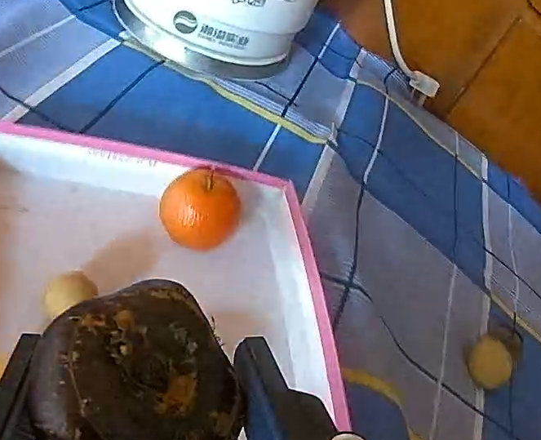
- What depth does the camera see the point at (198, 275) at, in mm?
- Estimated at 241 mm.
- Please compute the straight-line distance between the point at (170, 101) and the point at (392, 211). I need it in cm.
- Around 17.3 cm.
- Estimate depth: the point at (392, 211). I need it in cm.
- It's 35.6 cm away.
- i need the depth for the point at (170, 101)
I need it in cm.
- I'd say 31.4 cm.
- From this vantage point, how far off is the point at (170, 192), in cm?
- Roughly 23.2 cm.
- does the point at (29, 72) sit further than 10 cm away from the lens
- Yes
